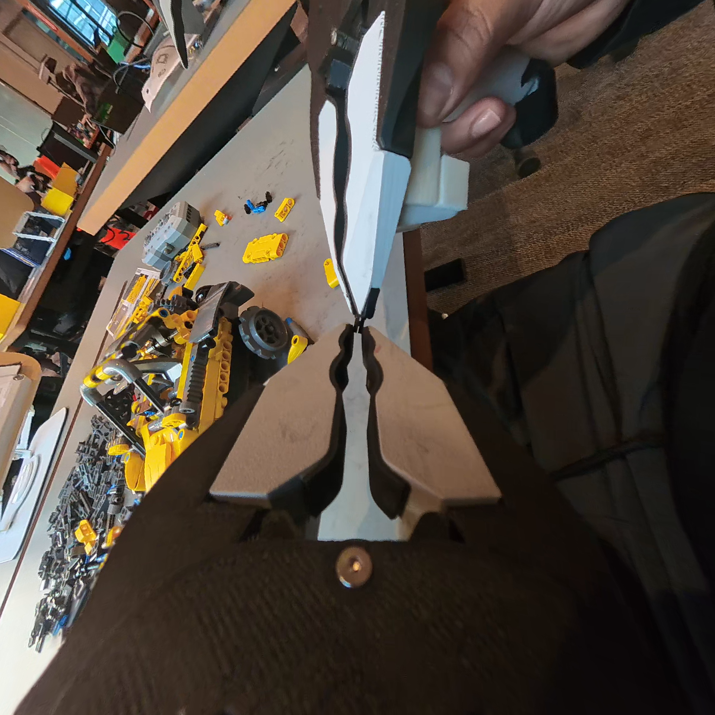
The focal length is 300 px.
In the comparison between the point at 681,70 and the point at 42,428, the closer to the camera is the point at 42,428.
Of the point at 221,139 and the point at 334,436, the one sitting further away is the point at 221,139.
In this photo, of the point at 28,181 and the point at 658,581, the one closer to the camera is the point at 658,581.
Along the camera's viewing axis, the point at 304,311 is 230 millimetres out.
